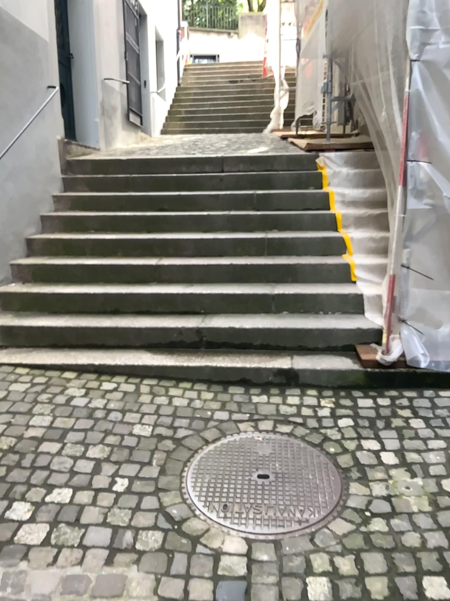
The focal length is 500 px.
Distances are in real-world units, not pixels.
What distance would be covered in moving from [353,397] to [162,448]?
1134 millimetres

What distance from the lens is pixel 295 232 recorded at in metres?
4.32

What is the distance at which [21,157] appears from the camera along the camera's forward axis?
4188mm

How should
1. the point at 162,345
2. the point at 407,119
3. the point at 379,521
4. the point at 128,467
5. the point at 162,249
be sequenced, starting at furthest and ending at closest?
1. the point at 162,249
2. the point at 162,345
3. the point at 407,119
4. the point at 128,467
5. the point at 379,521

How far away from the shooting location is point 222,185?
4945 mm

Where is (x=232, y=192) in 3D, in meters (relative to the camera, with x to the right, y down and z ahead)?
(0.08, -0.97, 4.84)

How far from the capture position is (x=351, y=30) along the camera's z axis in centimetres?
415

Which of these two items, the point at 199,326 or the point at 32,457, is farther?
the point at 199,326

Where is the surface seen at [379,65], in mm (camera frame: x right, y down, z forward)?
(1011, -1479, 3268)

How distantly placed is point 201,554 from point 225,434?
2.61ft

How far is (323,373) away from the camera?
3090 mm

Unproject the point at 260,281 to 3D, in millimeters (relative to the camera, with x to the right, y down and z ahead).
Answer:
(274, -92, 3822)

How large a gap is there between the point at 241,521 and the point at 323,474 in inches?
18.9

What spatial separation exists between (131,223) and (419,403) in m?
2.90

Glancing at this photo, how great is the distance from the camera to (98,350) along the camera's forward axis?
3342 mm

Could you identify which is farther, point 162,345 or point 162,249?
point 162,249

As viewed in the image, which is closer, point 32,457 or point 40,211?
point 32,457

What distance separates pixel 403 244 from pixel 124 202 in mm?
2739

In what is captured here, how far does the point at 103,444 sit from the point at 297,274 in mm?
2024

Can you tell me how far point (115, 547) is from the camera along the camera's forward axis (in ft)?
6.04

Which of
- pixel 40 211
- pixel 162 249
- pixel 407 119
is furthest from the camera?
pixel 40 211

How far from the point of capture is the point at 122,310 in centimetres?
365

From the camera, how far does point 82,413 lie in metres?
2.69
